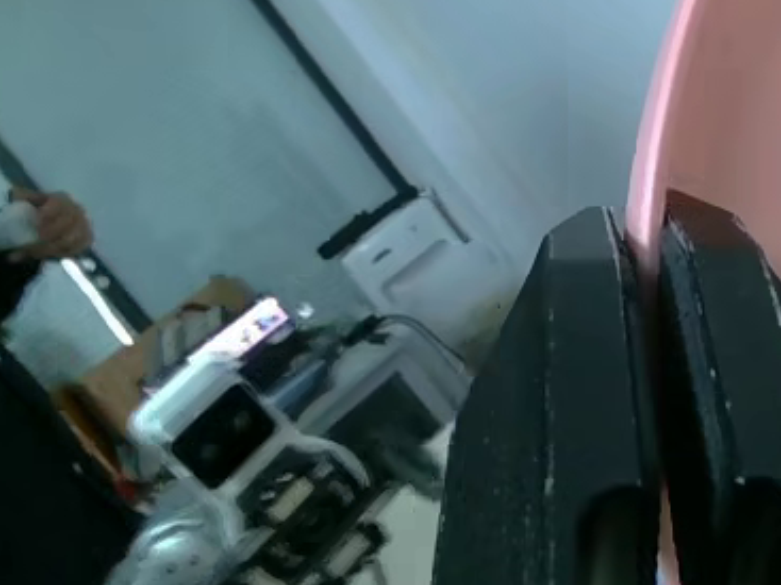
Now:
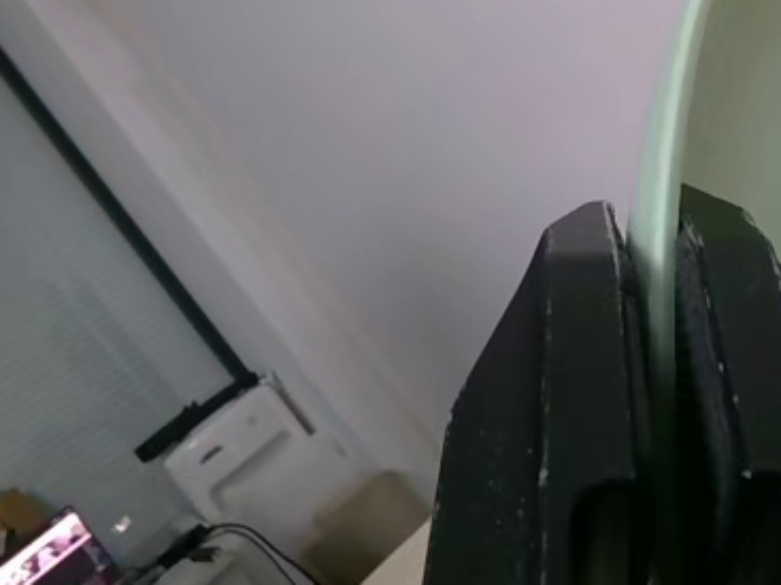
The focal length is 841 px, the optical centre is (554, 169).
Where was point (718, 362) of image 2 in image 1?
on the gripper
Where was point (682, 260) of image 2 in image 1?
on the gripper
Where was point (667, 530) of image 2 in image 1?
on the gripper
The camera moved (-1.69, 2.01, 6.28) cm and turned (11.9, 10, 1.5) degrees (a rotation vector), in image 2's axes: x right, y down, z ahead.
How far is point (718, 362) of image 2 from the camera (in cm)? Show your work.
In image 1: it moves with the camera, so can't triangulate
Depth: about 6.7 cm
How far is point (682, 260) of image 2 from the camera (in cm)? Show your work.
In image 1: it moves with the camera, so can't triangulate
Depth: about 7.7 cm
